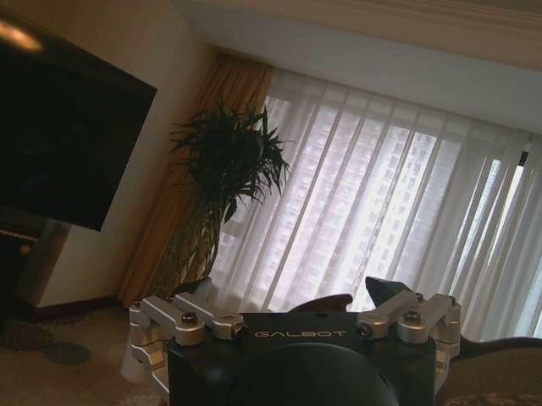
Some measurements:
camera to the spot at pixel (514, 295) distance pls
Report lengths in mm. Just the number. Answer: 2217
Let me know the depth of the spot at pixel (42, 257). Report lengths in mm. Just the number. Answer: 2101
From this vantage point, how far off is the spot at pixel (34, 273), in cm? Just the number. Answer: 209.9
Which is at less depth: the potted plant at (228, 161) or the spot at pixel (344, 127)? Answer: potted plant at (228, 161)
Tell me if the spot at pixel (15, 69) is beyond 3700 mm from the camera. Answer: Nope
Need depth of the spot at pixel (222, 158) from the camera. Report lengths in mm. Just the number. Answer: 1921
